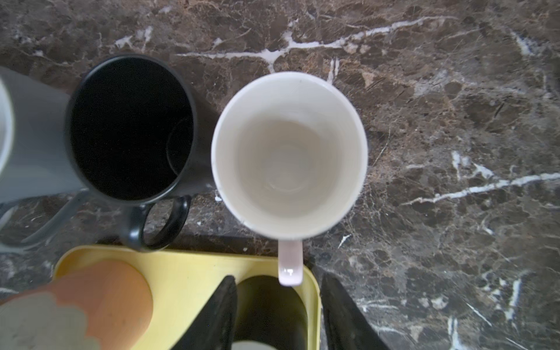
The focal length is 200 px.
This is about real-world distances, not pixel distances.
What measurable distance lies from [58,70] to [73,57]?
2.1 cm

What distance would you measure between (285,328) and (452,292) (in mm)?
179

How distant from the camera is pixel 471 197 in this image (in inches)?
7.72

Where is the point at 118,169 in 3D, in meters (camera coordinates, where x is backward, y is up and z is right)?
(-0.134, 0.003, -0.111)

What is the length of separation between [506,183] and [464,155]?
0.156ft

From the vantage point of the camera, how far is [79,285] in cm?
15.6

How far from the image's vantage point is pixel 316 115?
119 millimetres

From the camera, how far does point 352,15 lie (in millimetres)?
204

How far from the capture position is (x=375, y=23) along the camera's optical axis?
203 mm

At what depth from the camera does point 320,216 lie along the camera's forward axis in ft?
0.35

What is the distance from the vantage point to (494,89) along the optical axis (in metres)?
0.20

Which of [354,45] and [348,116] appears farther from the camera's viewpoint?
[354,45]

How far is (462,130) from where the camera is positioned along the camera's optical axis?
0.20m

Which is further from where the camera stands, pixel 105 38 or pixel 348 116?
pixel 105 38

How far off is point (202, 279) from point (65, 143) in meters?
0.16

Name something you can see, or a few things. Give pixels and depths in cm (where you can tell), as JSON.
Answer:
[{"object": "yellow tray", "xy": [181, 273], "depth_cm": 20.3}, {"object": "pale pink mug", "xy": [289, 155]}]

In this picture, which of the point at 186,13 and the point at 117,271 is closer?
the point at 117,271

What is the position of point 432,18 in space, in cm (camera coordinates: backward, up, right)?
(-20.0, 14.9, 15.7)
